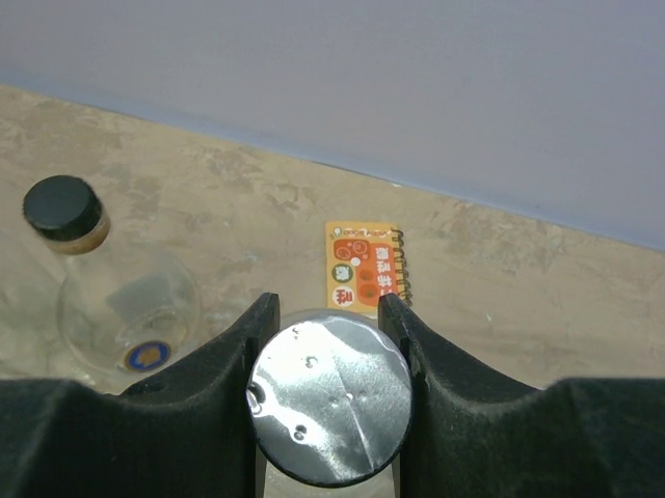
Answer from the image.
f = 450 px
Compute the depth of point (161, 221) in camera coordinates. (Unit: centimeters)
47.2 centimeters
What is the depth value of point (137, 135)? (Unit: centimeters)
52.0 centimeters
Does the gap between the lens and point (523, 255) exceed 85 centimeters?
no
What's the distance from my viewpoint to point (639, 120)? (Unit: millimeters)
411 millimeters
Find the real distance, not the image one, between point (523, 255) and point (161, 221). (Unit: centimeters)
40.4 centimeters
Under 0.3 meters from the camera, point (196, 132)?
no
